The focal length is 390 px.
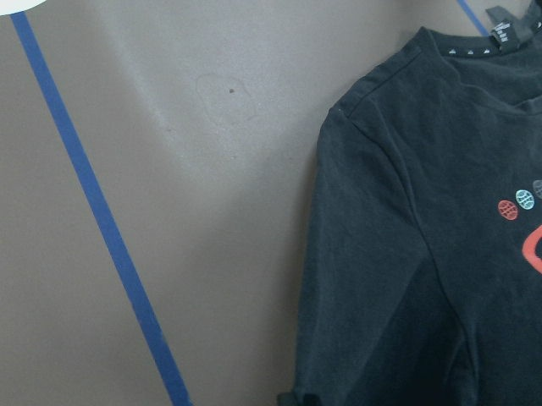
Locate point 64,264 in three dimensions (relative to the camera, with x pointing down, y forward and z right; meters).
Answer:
(0.035, 0.236, -0.124)

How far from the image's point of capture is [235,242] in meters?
0.264

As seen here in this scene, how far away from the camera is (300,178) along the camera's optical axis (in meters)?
0.294

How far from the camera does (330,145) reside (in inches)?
11.76

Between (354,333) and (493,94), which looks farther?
(493,94)

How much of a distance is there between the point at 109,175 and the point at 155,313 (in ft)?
0.316

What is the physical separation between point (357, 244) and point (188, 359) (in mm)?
135

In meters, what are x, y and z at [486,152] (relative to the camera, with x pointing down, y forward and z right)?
(-0.045, 0.339, 0.185)

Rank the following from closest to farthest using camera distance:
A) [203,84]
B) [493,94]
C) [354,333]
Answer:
[354,333] < [203,84] < [493,94]

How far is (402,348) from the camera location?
0.863 feet

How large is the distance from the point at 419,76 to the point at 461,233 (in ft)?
0.478

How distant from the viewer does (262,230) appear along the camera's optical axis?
272mm

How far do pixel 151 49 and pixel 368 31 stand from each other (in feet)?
0.647

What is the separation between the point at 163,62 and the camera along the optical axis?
0.994ft

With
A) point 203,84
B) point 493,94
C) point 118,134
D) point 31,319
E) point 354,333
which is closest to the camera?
point 31,319

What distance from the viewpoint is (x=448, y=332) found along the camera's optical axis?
26.9 centimetres

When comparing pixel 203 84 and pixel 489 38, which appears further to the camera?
pixel 489 38

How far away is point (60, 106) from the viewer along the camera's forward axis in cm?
27.1

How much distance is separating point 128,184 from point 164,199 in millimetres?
26

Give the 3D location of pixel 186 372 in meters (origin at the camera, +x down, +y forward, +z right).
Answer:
(0.098, 0.229, -0.049)

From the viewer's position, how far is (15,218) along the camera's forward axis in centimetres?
23.9

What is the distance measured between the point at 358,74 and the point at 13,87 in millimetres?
266

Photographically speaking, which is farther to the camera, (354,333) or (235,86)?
(235,86)
